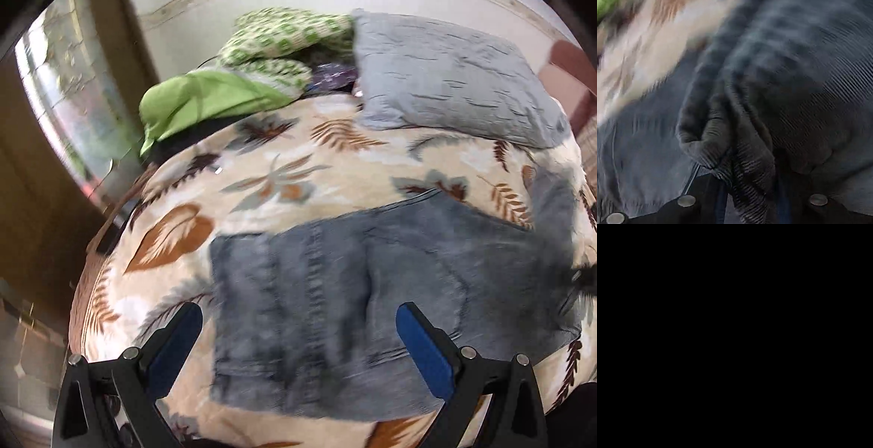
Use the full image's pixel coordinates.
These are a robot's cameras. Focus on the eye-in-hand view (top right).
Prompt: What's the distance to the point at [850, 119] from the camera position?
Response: around 14.2 cm

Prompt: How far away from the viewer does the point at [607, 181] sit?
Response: around 28.1 cm

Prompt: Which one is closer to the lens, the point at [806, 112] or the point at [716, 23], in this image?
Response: the point at [806, 112]

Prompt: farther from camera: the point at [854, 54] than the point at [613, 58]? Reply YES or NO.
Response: NO

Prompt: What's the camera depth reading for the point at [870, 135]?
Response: around 14.2 cm

